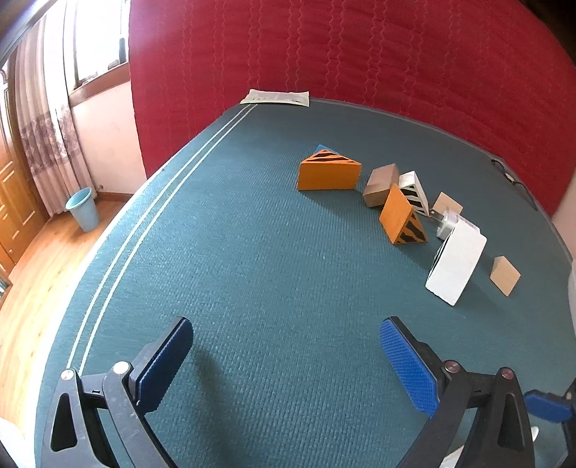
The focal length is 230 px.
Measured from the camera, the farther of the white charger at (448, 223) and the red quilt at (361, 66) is the red quilt.
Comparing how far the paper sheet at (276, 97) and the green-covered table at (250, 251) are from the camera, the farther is the paper sheet.
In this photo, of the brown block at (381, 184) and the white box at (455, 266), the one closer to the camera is the white box.
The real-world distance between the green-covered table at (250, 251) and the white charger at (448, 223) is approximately 0.167 m.
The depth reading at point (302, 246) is 0.162 m.
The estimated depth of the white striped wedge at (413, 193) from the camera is 0.191 m.
